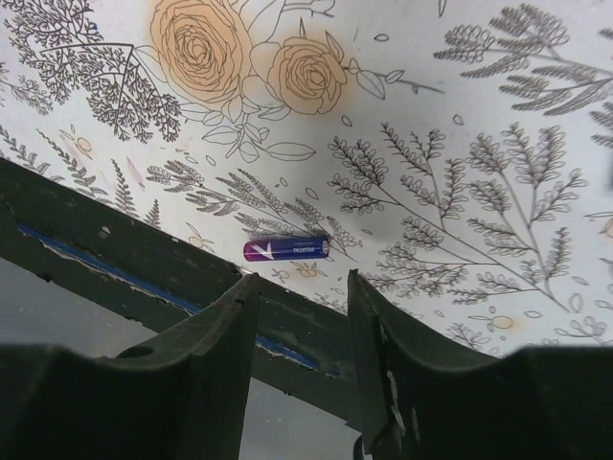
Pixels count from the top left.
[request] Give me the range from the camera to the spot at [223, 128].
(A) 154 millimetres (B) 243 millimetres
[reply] A
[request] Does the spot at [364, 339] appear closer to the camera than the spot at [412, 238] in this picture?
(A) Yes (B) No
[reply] A
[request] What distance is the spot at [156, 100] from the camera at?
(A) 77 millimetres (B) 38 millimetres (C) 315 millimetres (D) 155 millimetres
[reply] D
